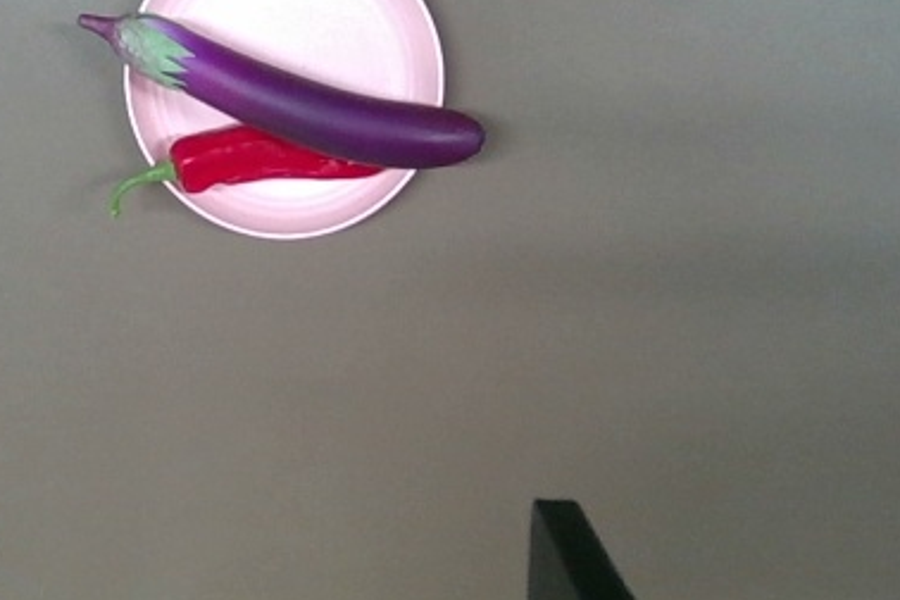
Is the chili pepper at (232, 153) beyond where the jaws end up after a 600 millimeters advance along their pointing direction?
A) No
B) Yes
=> A) No
Left/right offset of the chili pepper at (232, 153) with respect to the end effector?
A) 43 millimeters right
B) 43 millimeters left
=> B) 43 millimeters left
How far must the end effector travel sideways and vertically to aim directly at the purple eggplant at (391, 134)?
A) 53 millimeters right, then 70 millimeters up
B) 53 millimeters left, then 70 millimeters up
C) 53 millimeters left, then 70 millimeters down
D) 53 millimeters right, then 70 millimeters down
=> A) 53 millimeters right, then 70 millimeters up
in gripper frame, up/down to the chili pepper at (232, 153)?
A) 58 millimeters down
B) 58 millimeters up
=> B) 58 millimeters up
What forward distance along the gripper's pointing direction separates the fingertips from the purple eggplant at (391, 134)?
A) 217 millimeters
B) 386 millimeters
C) 69 millimeters
D) 123 millimeters
=> B) 386 millimeters
